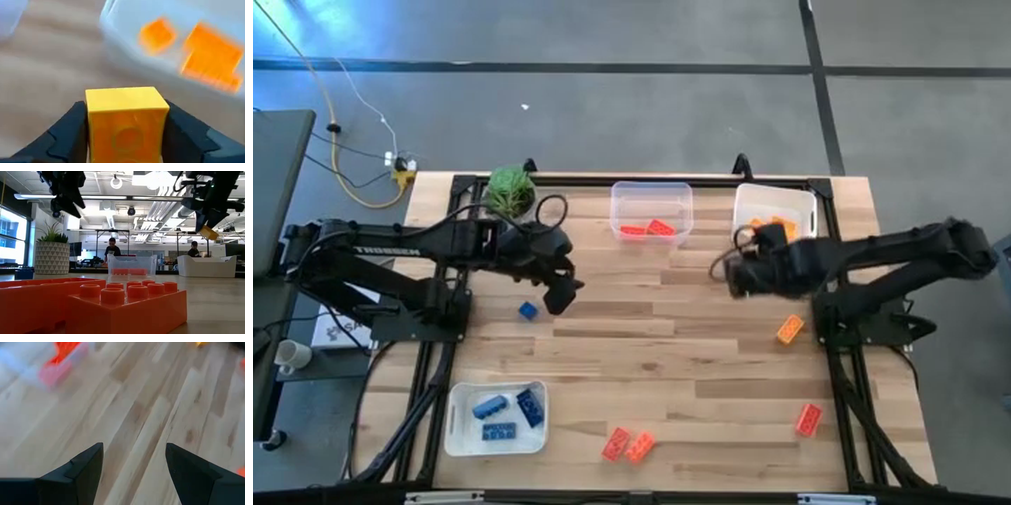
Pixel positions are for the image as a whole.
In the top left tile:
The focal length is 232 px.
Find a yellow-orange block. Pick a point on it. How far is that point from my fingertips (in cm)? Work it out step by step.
Where the fingertips would meet: at (121, 109), depth: about 10.9 cm
Yellow-orange block: at (125, 134), depth: about 8.7 cm
Forward = object depth - fingertip depth = 8.7 - 10.9 = -2.2 cm
Right of the fingertips: about -0.1 cm
Down from the fingertips: about 0.5 cm
Total distance = sqrt(forward^2 + right^2 + down^2) = sqrt((-2.2)^2 + (-0.1)^2 + 0.5^2) = 2.3 cm
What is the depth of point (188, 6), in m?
0.321
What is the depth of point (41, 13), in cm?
30.9
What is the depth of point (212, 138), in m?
0.068
